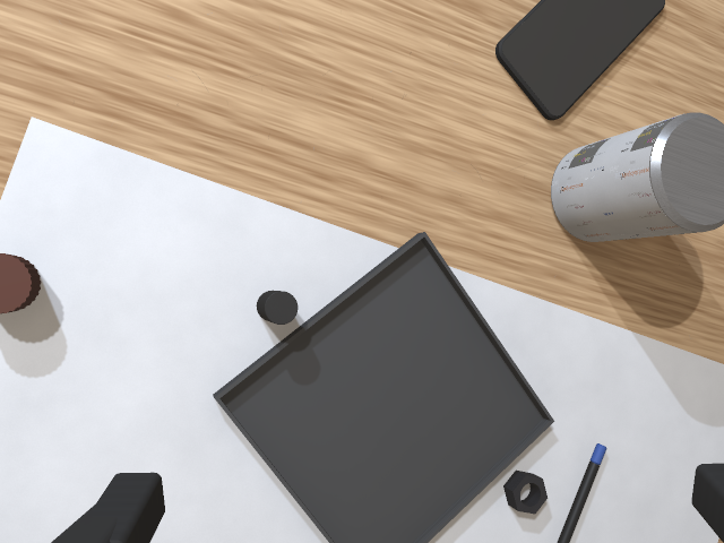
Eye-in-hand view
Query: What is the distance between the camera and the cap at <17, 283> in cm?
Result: 34.5cm
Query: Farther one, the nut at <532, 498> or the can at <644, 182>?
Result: the nut
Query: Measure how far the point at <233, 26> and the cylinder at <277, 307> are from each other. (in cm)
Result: 18.6cm
